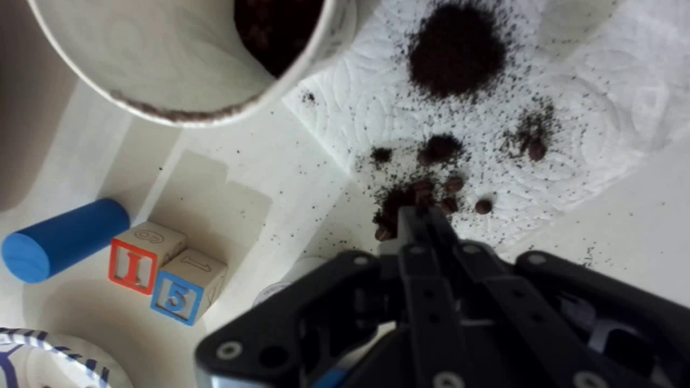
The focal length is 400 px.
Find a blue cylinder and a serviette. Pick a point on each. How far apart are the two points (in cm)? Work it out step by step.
Blue cylinder: at (70, 237), depth ≈ 21.9 cm
Serviette: at (604, 129), depth ≈ 19.5 cm
Difference across the image ≈ 28.5 cm
Depth difference = 21.9 − 19.5 = 2.4 cm
Distance = √(difference across the image² + depth difference²) = √(28.5² + 2.4²) = 28.6 cm
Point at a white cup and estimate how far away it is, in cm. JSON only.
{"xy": [161, 64], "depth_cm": 13.3}
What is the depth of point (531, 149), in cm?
20.2
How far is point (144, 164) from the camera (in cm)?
24.6
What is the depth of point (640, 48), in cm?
18.3
